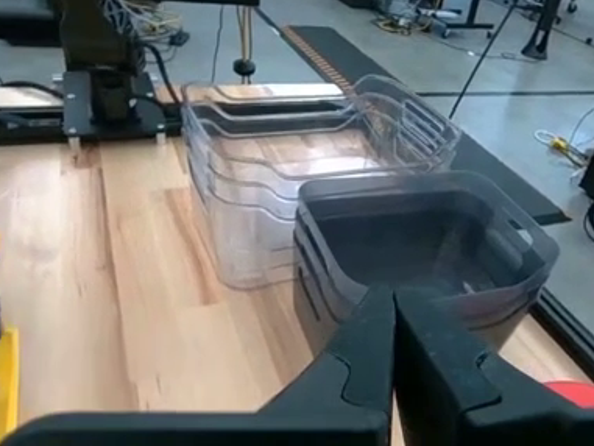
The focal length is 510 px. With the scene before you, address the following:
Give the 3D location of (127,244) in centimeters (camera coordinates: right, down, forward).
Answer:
(-17.3, 2.2, 54.1)

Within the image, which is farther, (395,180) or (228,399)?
(395,180)

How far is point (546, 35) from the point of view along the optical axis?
428.8 centimetres

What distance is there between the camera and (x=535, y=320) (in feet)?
1.67

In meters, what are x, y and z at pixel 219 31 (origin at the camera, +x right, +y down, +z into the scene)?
(-0.510, -1.272, 3.419)

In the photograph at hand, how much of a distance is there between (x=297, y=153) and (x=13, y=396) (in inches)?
19.24

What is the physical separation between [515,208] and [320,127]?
412 millimetres

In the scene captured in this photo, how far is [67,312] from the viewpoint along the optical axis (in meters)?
0.46

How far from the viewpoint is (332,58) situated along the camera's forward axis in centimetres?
360.9

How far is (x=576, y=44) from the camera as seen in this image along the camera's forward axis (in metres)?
4.84

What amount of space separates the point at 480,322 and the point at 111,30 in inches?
20.63

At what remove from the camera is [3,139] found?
668 mm

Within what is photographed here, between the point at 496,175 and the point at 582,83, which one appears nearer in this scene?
the point at 496,175

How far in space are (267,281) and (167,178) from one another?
0.22m

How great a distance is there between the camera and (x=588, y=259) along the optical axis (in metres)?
1.97

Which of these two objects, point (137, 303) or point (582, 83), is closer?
point (137, 303)

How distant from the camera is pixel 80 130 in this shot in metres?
0.68

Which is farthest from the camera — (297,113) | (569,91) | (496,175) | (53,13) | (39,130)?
(569,91)

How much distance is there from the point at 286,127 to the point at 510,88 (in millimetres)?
3333

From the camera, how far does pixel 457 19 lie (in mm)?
4538

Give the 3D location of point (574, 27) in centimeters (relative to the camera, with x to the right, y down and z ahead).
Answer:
(291.1, -205.6, 499.6)

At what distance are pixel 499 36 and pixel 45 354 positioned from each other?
503.8 cm

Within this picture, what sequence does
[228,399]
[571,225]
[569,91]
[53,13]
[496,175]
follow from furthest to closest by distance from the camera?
[569,91] → [496,175] → [571,225] → [53,13] → [228,399]
